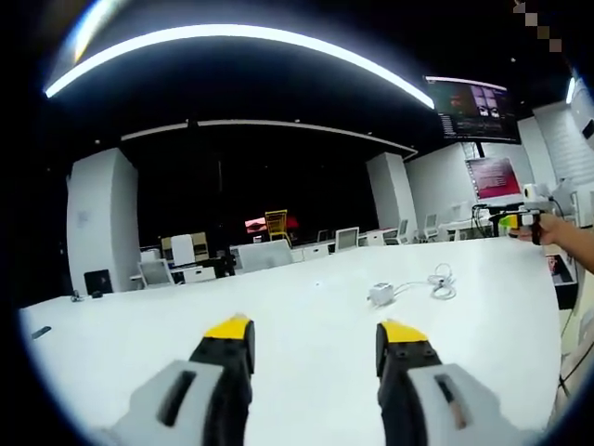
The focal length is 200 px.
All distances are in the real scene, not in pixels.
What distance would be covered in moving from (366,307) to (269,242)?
1.38 m

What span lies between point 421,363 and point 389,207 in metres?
4.36

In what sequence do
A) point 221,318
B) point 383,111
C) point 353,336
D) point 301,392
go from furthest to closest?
1. point 383,111
2. point 221,318
3. point 353,336
4. point 301,392

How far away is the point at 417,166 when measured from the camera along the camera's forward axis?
14.353 ft

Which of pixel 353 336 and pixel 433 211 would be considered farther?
pixel 433 211

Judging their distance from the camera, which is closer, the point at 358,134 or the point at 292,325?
the point at 292,325

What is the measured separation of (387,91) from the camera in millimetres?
2323

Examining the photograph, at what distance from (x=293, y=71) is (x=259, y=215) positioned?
2.87m

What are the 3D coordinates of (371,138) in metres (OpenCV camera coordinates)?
(1.142, -1.706, 3.281)

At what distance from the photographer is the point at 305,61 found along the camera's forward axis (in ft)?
5.42

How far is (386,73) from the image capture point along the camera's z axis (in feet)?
4.99

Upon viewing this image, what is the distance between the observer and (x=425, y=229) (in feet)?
12.28

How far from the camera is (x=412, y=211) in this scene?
157.77 inches

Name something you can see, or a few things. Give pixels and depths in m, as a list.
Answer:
- white counter [306, 317]: 0.356 m

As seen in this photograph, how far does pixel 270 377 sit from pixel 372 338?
0.15 m

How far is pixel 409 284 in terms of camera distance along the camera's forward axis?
40.9 cm

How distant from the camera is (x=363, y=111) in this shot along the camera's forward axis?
2.80 metres

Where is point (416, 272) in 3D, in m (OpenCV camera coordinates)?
(0.296, 0.121, 0.486)
